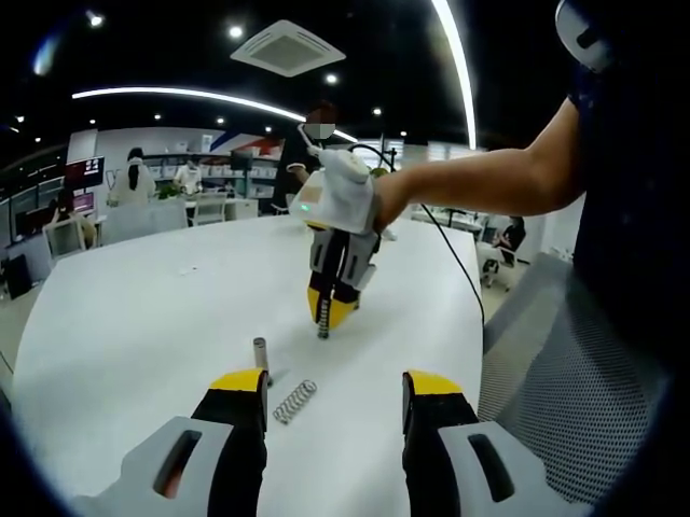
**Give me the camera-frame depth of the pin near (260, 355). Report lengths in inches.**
Approximately 7in.

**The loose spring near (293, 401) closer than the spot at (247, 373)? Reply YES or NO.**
NO.

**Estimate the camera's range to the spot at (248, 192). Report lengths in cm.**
411cm.

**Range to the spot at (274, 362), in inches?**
Roughly 9in from the viewpoint.

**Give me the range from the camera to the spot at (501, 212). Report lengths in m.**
0.25m or so.

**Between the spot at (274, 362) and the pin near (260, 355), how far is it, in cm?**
My estimate is 6cm.

